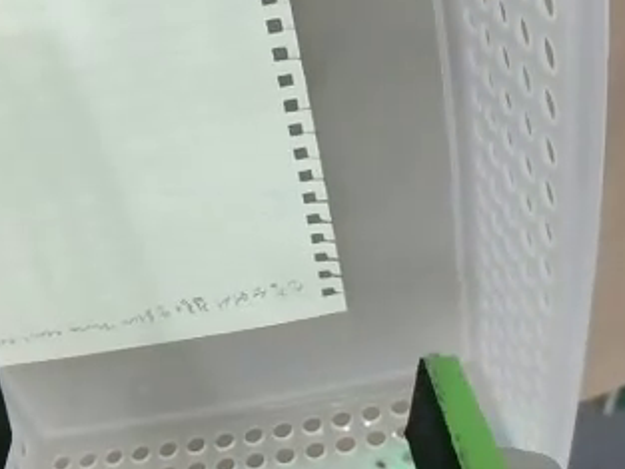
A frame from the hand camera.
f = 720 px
Depth reading at the surface at x=416, y=360? In m, please. Roughly is fine. Just the number.
Answer:
0.29
distance camera the surface at x=578, y=110
In m, please. Roughly is fine. Just the number.
Answer:
0.14
how far is it the surface at x=350, y=170 to the surface at x=36, y=100
In m, please. Roughly is fine. Just the number.
Answer:
0.10
How far is the surface at x=326, y=16 from where the picture was taken? In m, please. Roughly is fine. Just the number.
Answer:
0.19
